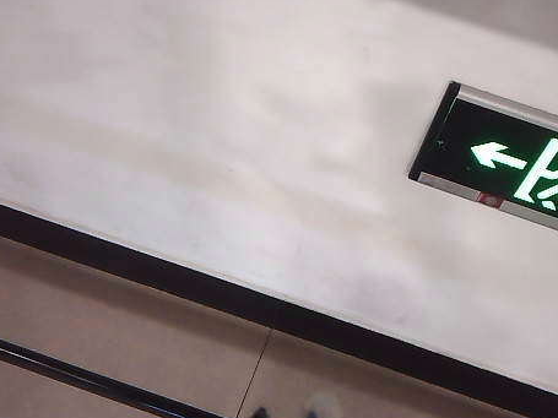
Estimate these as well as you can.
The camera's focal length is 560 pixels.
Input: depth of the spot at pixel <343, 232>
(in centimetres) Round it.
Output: about 92 centimetres
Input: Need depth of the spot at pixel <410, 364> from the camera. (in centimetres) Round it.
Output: about 112 centimetres
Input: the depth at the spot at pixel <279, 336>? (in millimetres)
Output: about 1172 millimetres
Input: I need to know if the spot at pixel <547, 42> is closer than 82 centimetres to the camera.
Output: yes
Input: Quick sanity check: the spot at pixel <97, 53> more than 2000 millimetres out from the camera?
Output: no
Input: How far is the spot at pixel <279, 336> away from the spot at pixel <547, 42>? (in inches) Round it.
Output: about 31 inches
